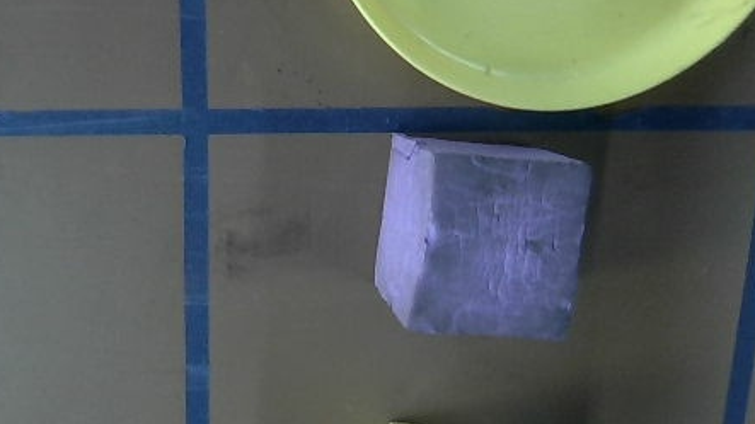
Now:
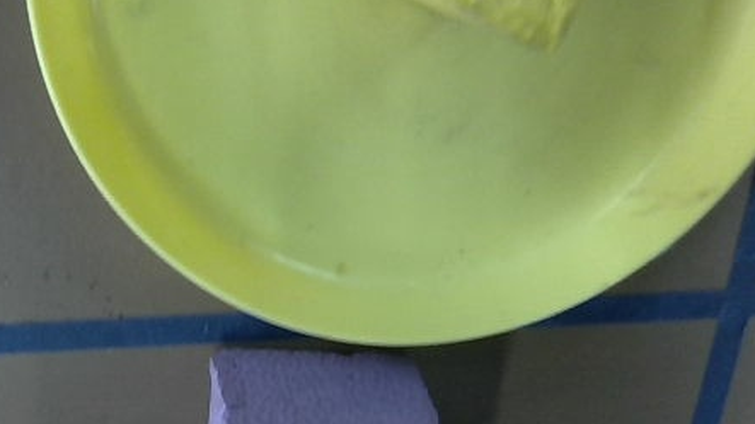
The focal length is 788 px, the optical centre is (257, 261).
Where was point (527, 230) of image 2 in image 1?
[622, 36]
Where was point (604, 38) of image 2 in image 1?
out of view
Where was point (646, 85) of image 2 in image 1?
out of view
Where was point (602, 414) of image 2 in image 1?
[682, 211]
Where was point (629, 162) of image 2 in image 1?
out of view
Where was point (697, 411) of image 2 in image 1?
out of view
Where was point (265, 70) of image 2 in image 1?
out of view
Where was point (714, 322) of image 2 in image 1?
out of view
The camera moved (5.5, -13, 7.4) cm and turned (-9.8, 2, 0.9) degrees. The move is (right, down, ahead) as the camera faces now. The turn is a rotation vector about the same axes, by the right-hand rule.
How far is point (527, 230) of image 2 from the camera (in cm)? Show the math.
Same point in image 1: (622, 36)
Lens distortion: small
Without the rotation = (622, 36) rotated by (9.8, -2, -0.9) degrees = (607, -120)
Parallax in y = -120 - 230 = -350 px
Pixels from centre = -120 - 261 = -381 px
Depth = (focal length * move down - pixels from centre * move ahead) / parallax = (788 * (-13) - (-381) * 7.4) / (-350) = (-10244 - (-2819.4)) / (-350) = -7424.6 / (-350) = 21.2 cm
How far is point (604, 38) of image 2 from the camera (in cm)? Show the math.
Same point in image 1: out of view, so can't triangulate
Estimated depth: about 20.0 cm
